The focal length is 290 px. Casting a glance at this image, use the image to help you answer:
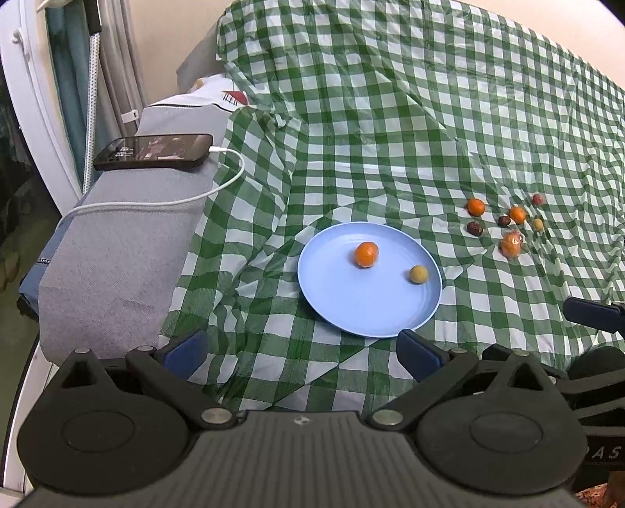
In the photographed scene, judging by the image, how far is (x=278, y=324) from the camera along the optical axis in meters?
0.34

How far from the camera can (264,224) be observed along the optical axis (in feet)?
1.27

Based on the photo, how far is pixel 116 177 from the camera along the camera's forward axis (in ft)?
0.94

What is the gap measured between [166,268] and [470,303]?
15.21 inches

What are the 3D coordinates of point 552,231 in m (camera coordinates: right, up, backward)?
(0.550, 0.064, -0.464)

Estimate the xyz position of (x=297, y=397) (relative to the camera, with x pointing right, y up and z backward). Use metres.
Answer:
(-0.006, -0.141, -0.278)

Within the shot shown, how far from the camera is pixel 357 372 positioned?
300 mm

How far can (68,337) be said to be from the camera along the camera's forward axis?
0.535ft

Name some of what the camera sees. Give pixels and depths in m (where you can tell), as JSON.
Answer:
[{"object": "light blue plate", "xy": [352, 313], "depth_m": 0.356}, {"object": "phone", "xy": [154, 151], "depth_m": 0.314}, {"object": "checked cloth", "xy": [391, 117], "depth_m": 0.565}, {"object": "grey cushioned ledge", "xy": [117, 242], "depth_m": 0.230}, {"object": "white charging cable", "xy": [164, 204]}, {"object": "small yellow-brown fruit", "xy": [418, 274], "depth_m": 0.378}]

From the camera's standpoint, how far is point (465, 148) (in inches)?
22.01

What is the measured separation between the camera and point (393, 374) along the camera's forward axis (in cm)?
30.4

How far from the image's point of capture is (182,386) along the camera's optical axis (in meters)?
0.07

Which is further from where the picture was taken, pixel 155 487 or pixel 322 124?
pixel 322 124

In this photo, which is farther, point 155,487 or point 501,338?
point 501,338

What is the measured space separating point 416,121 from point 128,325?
62.2 centimetres

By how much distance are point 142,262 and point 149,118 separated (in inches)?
12.48

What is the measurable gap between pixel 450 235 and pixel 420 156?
21.3cm

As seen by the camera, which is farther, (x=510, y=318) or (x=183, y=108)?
(x=183, y=108)
